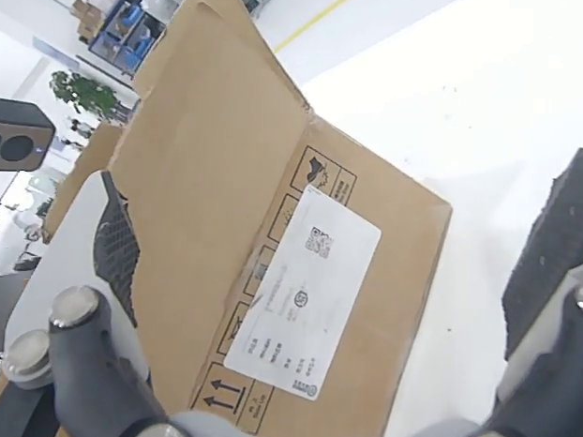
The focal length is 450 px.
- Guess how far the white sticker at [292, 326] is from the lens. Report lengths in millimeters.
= 304
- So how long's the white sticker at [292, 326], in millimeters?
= 129
